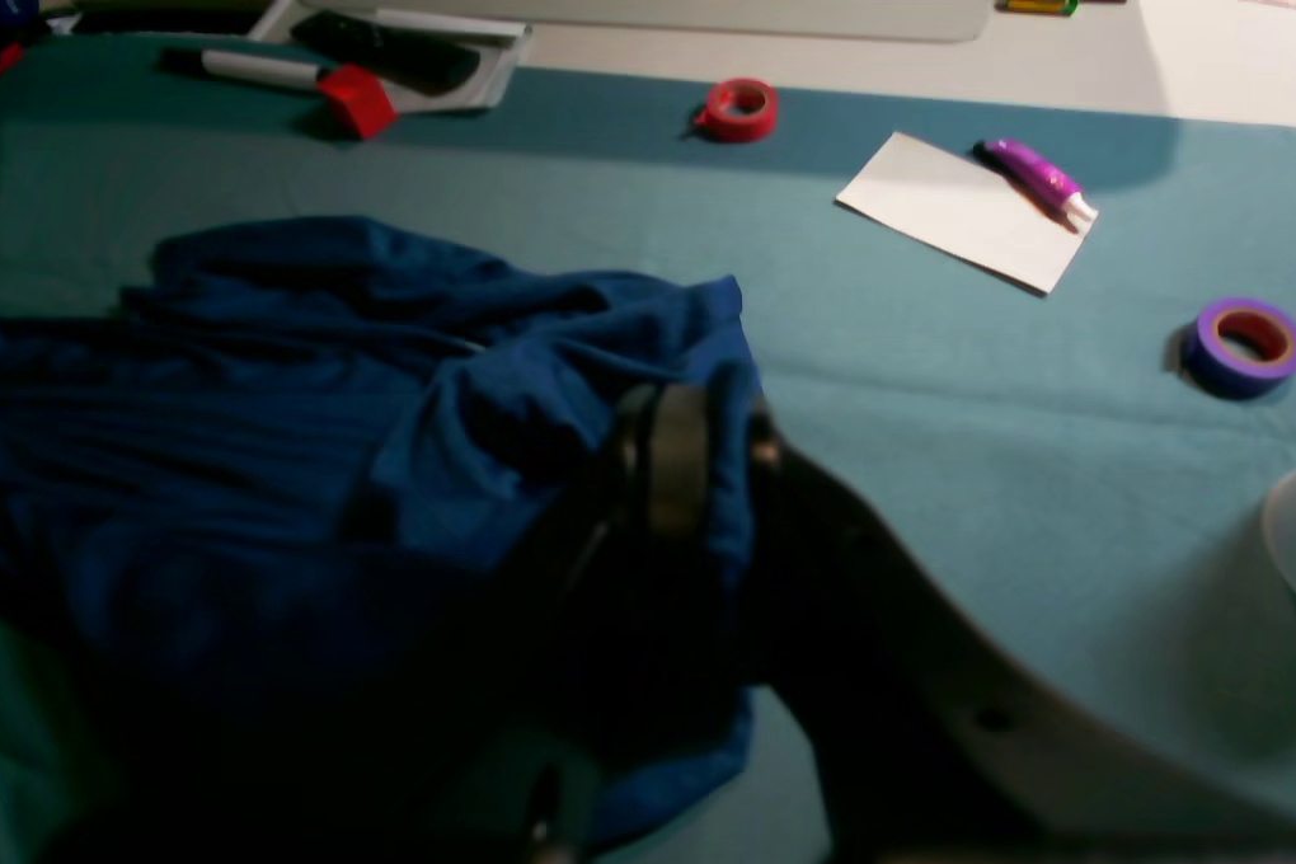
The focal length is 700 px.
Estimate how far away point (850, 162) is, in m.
0.434
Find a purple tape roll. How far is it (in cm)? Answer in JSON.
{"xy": [1231, 372], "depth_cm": 33.6}
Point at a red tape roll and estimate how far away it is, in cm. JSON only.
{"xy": [735, 118], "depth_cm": 43.9}
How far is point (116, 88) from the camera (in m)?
0.497
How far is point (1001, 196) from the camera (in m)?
0.415
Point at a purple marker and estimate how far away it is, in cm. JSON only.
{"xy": [1017, 156], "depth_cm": 41.8}
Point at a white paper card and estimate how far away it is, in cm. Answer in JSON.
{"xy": [920, 188], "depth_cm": 42.0}
